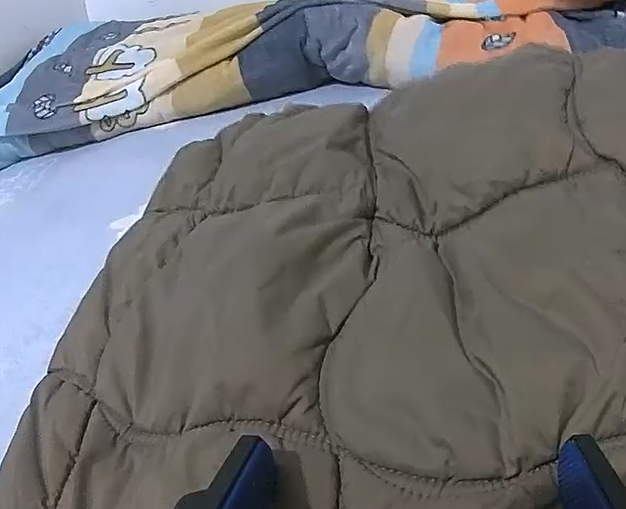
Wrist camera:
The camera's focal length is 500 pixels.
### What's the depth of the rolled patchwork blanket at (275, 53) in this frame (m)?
0.641

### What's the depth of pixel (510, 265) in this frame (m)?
0.139

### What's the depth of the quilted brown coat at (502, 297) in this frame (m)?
0.133

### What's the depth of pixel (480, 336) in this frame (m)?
0.126

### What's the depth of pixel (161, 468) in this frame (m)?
0.128

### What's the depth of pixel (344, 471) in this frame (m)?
0.114

